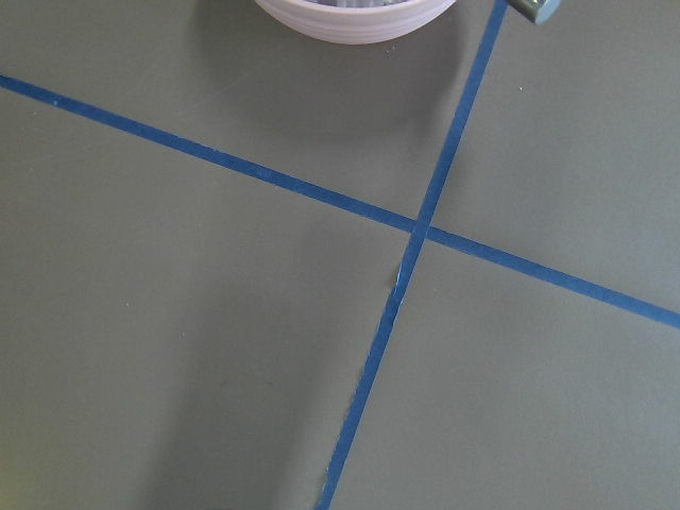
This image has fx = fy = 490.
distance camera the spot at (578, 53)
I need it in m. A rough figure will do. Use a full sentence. Seen from the camera, the spot at (578, 53) lies at a depth of 0.37 meters.
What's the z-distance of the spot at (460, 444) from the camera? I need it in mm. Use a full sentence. Seen from the camera, the spot at (460, 444) lies at a depth of 342 millimeters.
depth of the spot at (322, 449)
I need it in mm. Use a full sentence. The z-distance from the camera to the spot at (322, 449) is 343 millimeters.
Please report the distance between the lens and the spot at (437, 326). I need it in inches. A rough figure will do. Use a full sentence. In this image, the depth of the spot at (437, 326) is roughly 14 inches.
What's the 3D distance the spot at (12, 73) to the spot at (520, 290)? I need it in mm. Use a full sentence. Measured point to point, the spot at (12, 73) and the spot at (520, 290) are 413 millimeters apart.
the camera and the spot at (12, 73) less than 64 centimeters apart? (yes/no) Yes
